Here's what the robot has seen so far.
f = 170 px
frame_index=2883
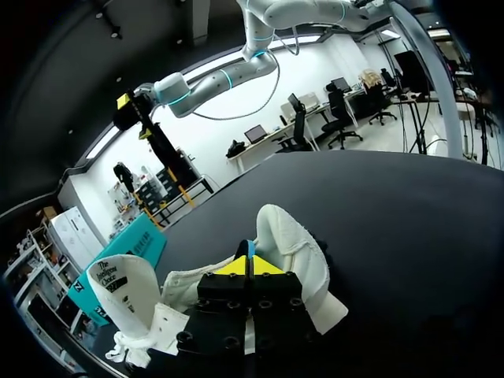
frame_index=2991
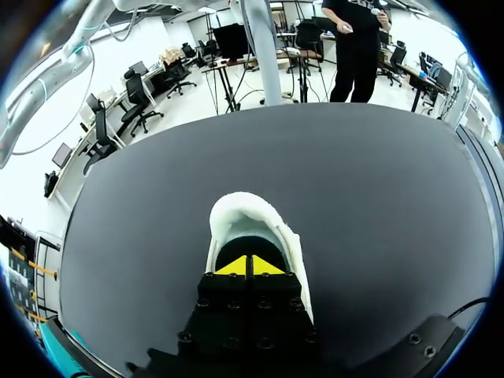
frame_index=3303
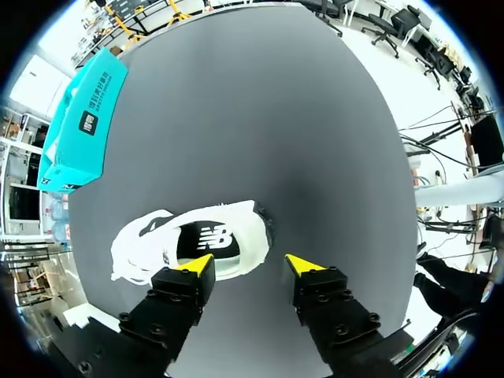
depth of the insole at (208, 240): 0.21 m.
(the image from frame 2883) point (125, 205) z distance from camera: 2.69 m.
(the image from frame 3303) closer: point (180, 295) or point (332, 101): Point (180, 295).
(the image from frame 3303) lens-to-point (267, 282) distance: 0.23 m.
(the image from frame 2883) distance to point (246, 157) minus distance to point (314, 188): 2.71 m.
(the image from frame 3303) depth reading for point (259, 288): 0.23 m.
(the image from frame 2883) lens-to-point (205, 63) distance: 2.32 m.
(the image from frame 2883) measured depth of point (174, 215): 3.02 m.
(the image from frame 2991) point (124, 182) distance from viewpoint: 0.35 m.
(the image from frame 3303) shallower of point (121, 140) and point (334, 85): Point (334, 85).
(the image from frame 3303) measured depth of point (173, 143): 0.27 m.
